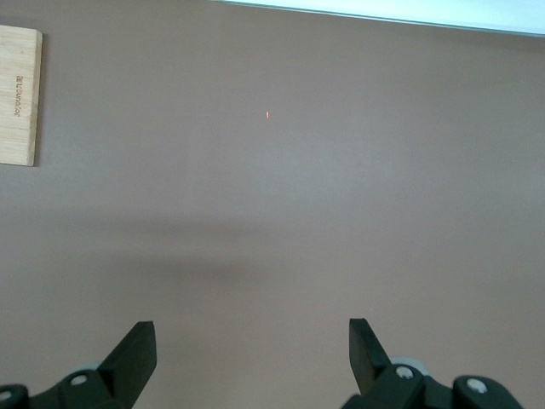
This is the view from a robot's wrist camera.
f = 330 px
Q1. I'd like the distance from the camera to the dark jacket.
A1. I don't see any dark jacket in this image.

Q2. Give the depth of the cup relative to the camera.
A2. I don't see any cup in this image.

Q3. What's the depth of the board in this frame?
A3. 57.3cm.

